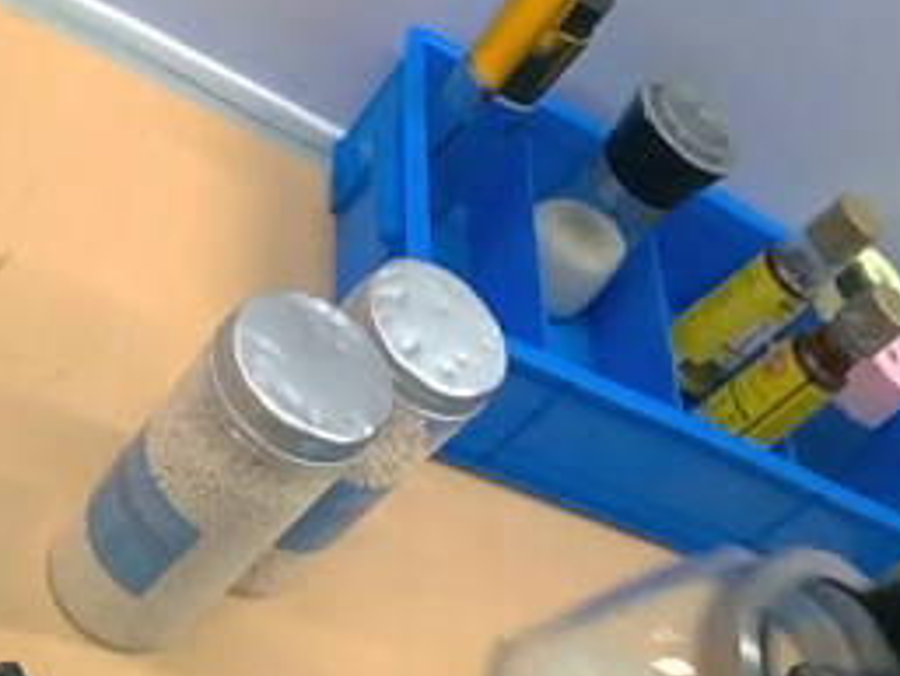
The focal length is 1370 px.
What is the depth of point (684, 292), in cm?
80.3
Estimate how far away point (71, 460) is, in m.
0.53
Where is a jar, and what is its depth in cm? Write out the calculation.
Pixel: (281, 401)
Edges: (155, 419), (282, 533)
Size in the image = sqrt((282 - 155)^2 + (533 - 419)^2) = 171 px
True size ≈ 5.5 cm
Depth = focal length * true size / size in the image = 1370 * 5.5 / 171 = 44.1 cm
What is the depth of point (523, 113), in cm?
63.5
